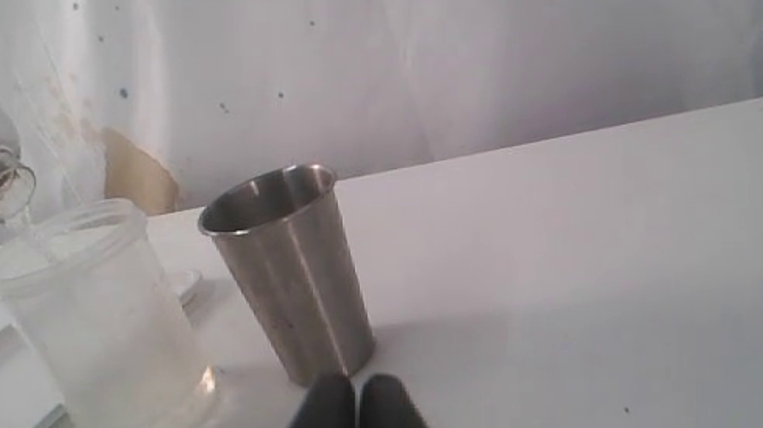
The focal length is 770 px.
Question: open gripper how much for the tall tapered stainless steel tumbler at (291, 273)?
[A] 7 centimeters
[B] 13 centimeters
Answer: A

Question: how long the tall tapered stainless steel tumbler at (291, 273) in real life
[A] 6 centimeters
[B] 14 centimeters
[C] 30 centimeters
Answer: B

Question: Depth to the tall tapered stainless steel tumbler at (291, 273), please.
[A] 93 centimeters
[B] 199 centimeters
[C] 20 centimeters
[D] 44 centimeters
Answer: D

